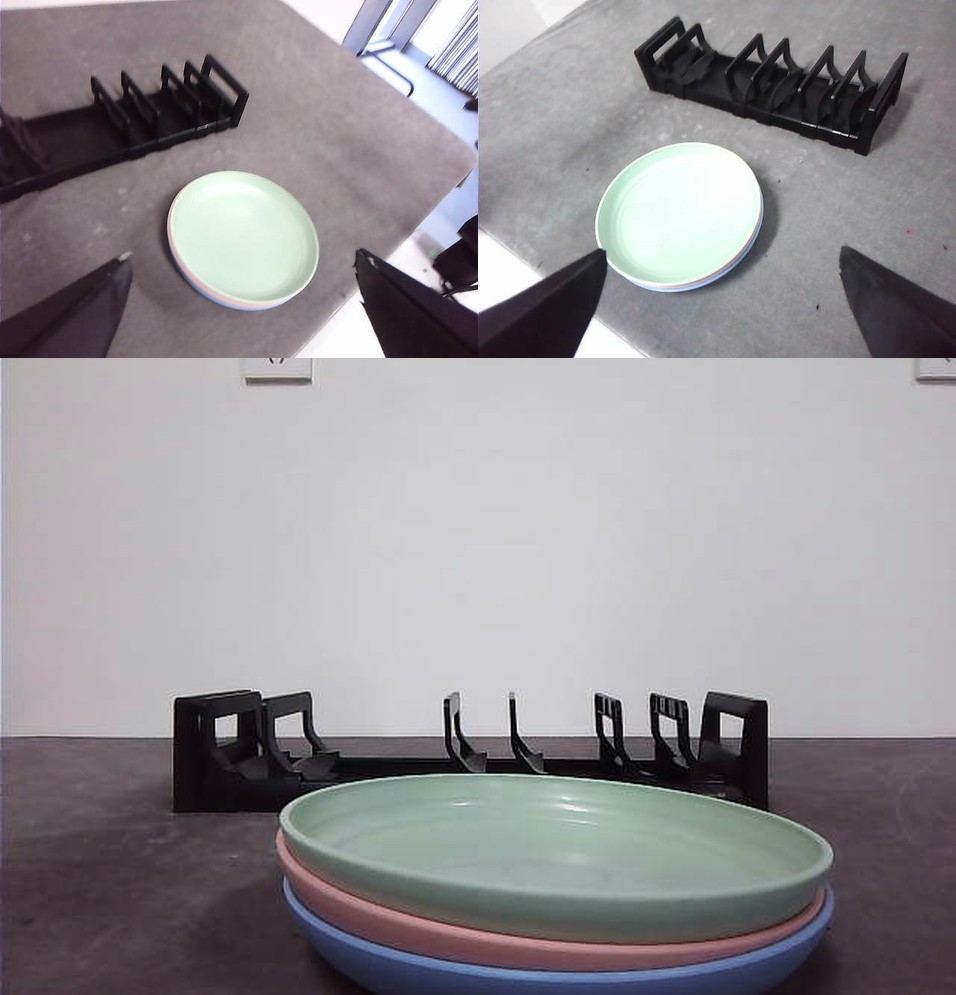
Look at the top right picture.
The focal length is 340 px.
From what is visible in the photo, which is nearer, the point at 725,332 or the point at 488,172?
the point at 725,332

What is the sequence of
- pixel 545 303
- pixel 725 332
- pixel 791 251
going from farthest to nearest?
1. pixel 791 251
2. pixel 725 332
3. pixel 545 303

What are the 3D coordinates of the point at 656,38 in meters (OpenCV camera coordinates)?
(-0.115, -0.242, 0.583)

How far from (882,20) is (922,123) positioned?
10.79 inches

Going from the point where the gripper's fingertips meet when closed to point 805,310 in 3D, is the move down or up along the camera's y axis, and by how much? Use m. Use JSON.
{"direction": "down", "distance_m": 0.106}

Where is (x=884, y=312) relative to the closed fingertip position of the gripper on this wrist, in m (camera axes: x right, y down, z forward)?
(0.044, 0.008, -0.030)

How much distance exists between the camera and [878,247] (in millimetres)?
368

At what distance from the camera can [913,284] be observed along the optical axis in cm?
9.3

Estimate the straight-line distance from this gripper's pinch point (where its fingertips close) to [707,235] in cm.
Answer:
28.9

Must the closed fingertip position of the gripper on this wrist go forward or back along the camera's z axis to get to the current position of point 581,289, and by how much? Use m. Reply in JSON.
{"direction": "back", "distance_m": 0.019}

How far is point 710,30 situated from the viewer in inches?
28.41

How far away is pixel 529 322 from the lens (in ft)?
0.266

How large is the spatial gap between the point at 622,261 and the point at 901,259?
1.008ft

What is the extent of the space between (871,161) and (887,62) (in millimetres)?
214

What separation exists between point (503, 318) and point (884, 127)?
1.603ft

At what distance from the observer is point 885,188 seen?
411 mm

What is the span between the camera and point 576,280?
0.101 metres

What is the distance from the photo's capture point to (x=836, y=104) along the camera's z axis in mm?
430

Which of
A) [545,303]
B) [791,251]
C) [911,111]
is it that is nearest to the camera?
[545,303]

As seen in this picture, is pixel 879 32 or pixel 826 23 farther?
pixel 826 23

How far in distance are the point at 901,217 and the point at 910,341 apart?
33.9 cm

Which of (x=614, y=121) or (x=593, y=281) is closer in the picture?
(x=593, y=281)

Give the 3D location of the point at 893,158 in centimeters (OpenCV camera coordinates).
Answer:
(21.9, -2.5, 43.4)

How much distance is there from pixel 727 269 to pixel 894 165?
250 millimetres

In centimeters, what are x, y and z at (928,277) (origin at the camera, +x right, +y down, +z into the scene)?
(20.6, 10.0, 34.0)

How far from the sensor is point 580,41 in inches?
31.95

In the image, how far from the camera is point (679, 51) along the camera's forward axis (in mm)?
597
